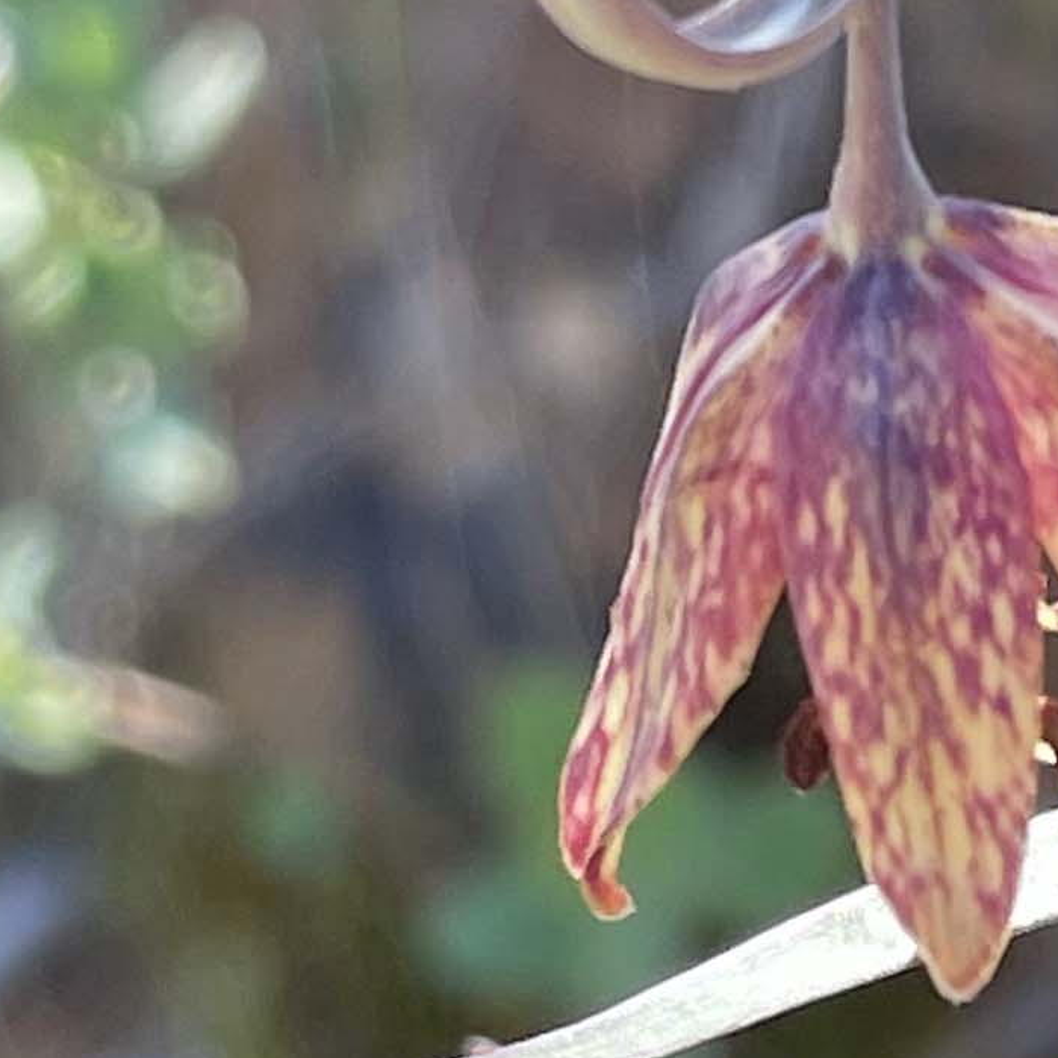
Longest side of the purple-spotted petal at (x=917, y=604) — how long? 2.2 cm
